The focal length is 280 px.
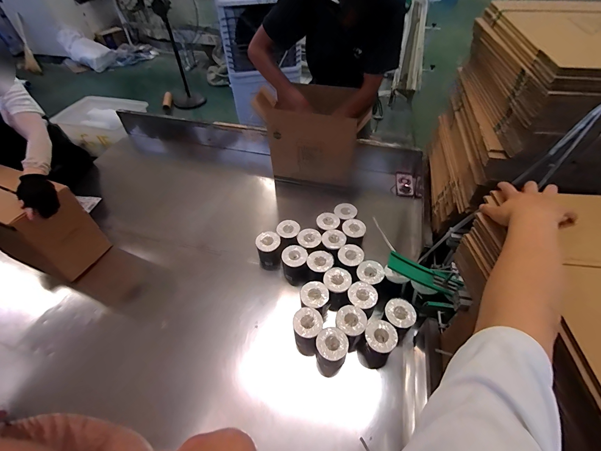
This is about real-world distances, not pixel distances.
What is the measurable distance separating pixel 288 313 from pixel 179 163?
1.144 metres

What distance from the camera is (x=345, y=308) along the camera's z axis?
2.941 ft

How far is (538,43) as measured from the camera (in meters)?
0.684

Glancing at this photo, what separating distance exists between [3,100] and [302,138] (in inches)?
41.83

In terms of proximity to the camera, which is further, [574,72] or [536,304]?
[574,72]

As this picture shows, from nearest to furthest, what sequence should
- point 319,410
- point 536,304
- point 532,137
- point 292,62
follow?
point 536,304
point 532,137
point 319,410
point 292,62

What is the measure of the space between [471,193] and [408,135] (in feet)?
5.753

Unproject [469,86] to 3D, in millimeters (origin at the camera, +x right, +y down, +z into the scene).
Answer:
(516, -424, 867)

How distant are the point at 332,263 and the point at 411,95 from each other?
159.5 cm

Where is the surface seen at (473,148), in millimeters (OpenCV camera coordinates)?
(478, -214, 785)

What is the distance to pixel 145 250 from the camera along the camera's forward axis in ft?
3.933

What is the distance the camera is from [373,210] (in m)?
1.265

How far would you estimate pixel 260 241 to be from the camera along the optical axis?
42.79 inches

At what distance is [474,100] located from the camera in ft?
2.681

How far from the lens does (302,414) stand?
0.829 meters

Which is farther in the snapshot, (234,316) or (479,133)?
(234,316)

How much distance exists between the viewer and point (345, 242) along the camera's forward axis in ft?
3.491

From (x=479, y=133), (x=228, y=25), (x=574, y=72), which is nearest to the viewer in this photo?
(x=574, y=72)

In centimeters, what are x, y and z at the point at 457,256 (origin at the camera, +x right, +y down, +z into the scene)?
(32.9, 6.5, 59.3)

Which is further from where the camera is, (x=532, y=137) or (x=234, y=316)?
(x=234, y=316)

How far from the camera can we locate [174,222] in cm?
128.8

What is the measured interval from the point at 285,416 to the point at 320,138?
102.2 cm

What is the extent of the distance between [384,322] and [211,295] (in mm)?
617
